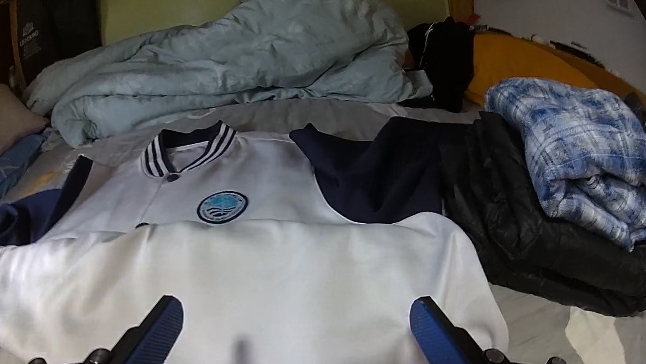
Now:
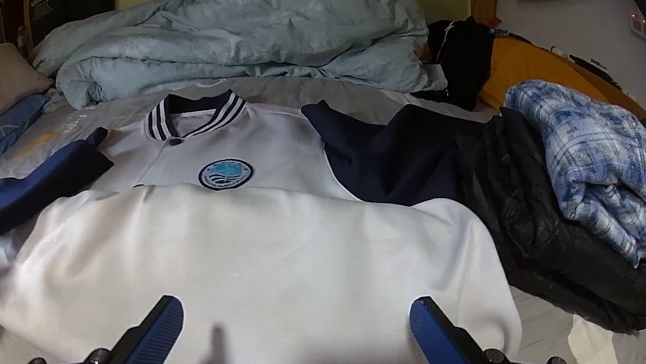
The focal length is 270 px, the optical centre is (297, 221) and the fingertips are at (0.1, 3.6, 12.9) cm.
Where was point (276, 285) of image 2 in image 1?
[273, 310]
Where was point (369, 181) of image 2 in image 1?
[357, 201]
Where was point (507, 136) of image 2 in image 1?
[487, 141]
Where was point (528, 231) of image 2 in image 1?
[511, 233]
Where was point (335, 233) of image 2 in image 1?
[324, 258]
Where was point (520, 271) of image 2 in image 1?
[509, 272]
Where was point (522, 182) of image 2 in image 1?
[504, 185]
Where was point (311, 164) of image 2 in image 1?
[301, 190]
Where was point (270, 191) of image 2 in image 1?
[262, 223]
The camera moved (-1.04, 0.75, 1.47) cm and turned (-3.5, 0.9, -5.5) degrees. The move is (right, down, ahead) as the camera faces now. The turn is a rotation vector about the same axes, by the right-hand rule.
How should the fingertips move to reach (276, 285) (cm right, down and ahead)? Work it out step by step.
Match in image 1: (273, 310)
Lens distortion: too large to triangulate
Estimated depth ~ 15.1 cm
Right of the camera = (x - centre x) * depth / focal length = (276 - 297) * 15.1 / 270 = -1.2 cm
Down from the camera = (y - centre y) * depth / focal length = (285 - 221) * 15.1 / 270 = 3.6 cm
From the fingertips = (right, down, depth) - fingertips = (-1.2, 3.6, 15.1) - (0.1, 3.6, 12.9) = (-1.3, 0.0, 2.2) cm
Between the fingers? no
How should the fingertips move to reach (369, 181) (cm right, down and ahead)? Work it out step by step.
Match in image 1: (357, 201)
Lens distortion: too large to triangulate
Estimated depth ~ 24.1 cm
Right of the camera ~ 6.7 cm
Down from the camera ~ -3.7 cm
From the fingertips = (right, down, depth) - fingertips = (6.7, -3.7, 24.1) - (0.1, 3.6, 12.9) = (6.6, -7.3, 11.2) cm
Between the fingers? no
